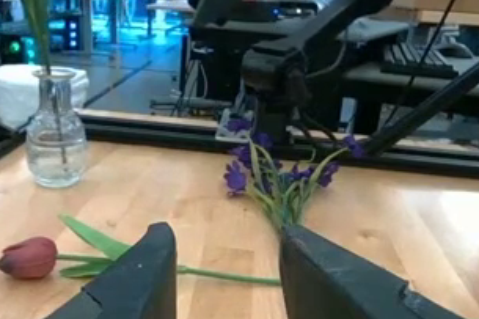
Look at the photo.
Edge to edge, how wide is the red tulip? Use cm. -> 4.3 cm
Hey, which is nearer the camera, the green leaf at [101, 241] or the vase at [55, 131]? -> the green leaf
